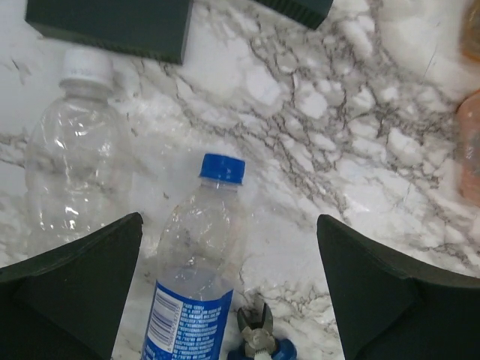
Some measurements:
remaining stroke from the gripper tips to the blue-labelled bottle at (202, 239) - 2 centimeters
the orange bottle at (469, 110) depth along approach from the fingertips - 13 centimeters
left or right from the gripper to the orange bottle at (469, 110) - right
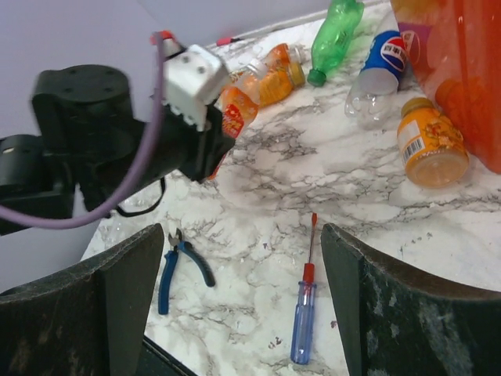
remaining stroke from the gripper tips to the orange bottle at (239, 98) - 30 centimeters
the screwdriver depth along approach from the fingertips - 5 centimeters
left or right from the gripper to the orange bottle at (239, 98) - left
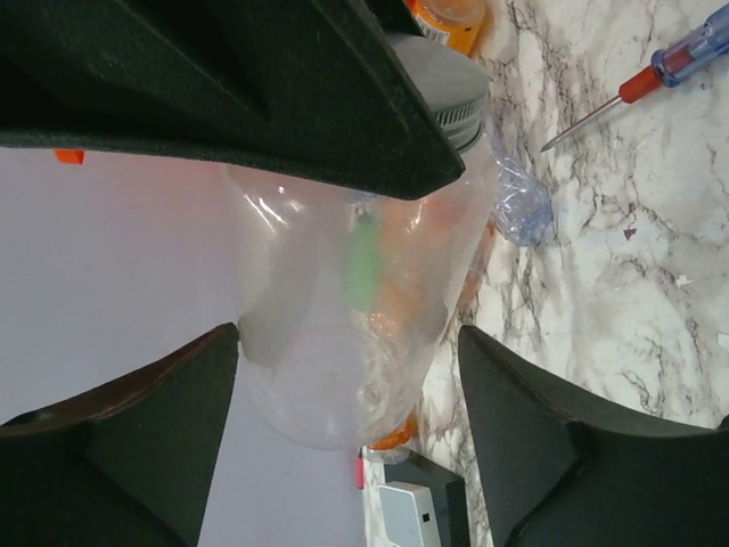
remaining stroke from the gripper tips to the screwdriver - 17 centimeters
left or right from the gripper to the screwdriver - right
